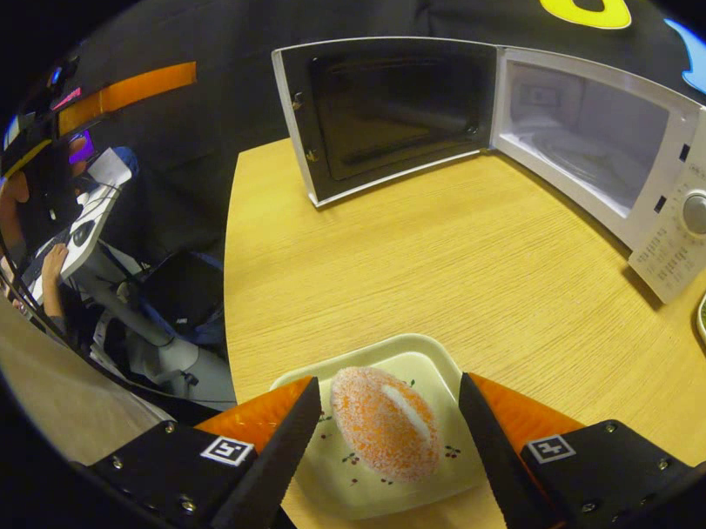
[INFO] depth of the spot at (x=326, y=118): 27 cm.
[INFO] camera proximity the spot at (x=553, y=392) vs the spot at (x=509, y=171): The spot at (x=553, y=392).
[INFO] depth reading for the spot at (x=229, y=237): 36 cm.
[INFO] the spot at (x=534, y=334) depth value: 20 cm.
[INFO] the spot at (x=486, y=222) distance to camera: 30 cm.
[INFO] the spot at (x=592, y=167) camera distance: 28 cm.
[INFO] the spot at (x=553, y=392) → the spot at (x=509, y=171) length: 37 cm.
